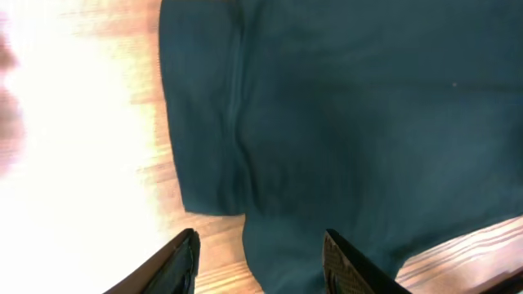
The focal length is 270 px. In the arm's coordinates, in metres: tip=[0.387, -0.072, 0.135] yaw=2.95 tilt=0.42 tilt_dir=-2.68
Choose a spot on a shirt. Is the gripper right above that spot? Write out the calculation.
Shirt: at (343, 122)
Going straight down, the gripper lands at: (203, 152)
Error right in the picture ~ 0.145 m
Error up in the picture ~ 0.022 m
Picture right, in the arm's axes = (cos(yaw), sin(yaw)) = (cos(2.95), sin(2.95)) = (-0.982, 0.190)
Picture up, in the arm's axes = (-sin(yaw), cos(yaw)) = (-0.190, -0.982)
Move = error right * picture right + error up * picture up = 0.145 * (-0.982, 0.190) + 0.022 * (-0.190, -0.982) = (-0.147, 0.006) m
New position = tip + move = (0.387, -0.072) + (-0.147, 0.006) = (0.240, -0.066) m
Distance to move = sqrt((-0.147)**2 + 0.006**2) = 0.147 m
Lined up (within 0.02 m)? 0.147 >= 0.02, so no
